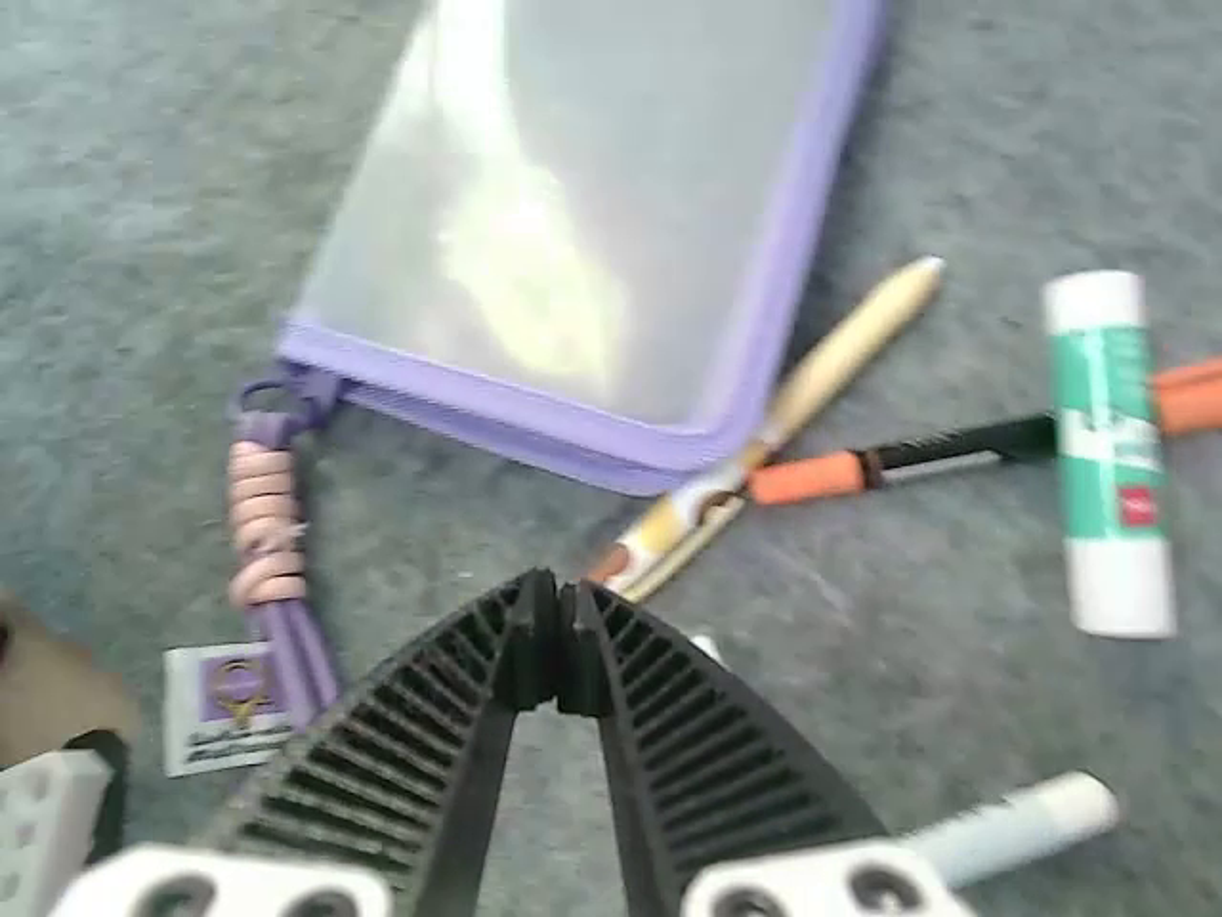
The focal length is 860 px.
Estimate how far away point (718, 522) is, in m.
0.223
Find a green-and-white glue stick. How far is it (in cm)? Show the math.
Pixel: (1117, 554)
Edge pixels: (1094, 271), (1125, 637)
Size in pixels = √((1125 − 1094)² + (637 − 271)²) = 367 px
True size ≈ 8.5 cm
Distance from the camera = focal length × true size ÷ size in pixels = 860 × 8.5 ÷ 367 = 19.9 cm
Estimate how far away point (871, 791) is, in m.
0.202
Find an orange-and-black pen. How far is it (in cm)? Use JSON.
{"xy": [1190, 390], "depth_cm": 21.6}
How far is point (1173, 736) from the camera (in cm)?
20.1
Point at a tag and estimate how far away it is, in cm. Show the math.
Pixel: (226, 721)
Edge pixels: (221, 647), (230, 767)
Size in pixels = √((230 − 221)² + (767 − 647)²) = 120 px
True size ≈ 2.8 cm
Distance from the camera = focal length × true size ÷ size in pixels = 860 × 2.8 ÷ 120 = 20.1 cm
